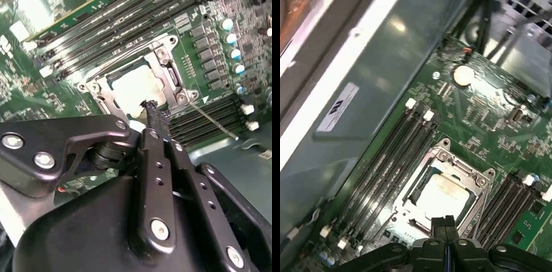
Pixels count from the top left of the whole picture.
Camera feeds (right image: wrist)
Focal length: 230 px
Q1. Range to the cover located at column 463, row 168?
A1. 221mm

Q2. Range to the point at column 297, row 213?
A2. 175mm

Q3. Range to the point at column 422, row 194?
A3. 220mm

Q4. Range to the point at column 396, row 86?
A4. 201mm

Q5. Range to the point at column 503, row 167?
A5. 225mm

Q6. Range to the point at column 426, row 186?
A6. 220mm

